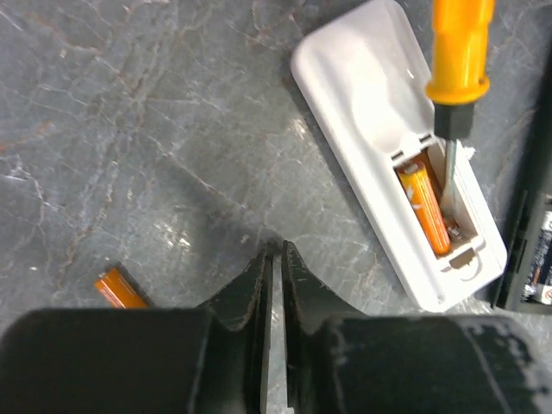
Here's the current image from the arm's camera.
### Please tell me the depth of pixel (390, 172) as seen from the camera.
~13.3 centimeters

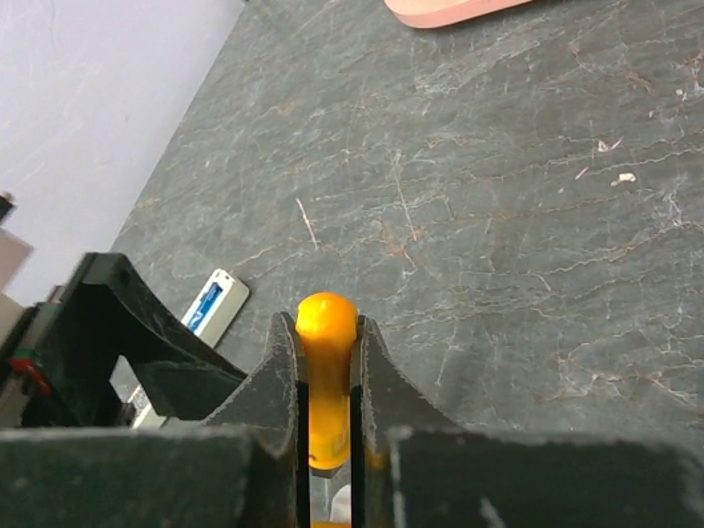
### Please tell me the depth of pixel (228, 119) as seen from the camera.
~60.8 centimeters

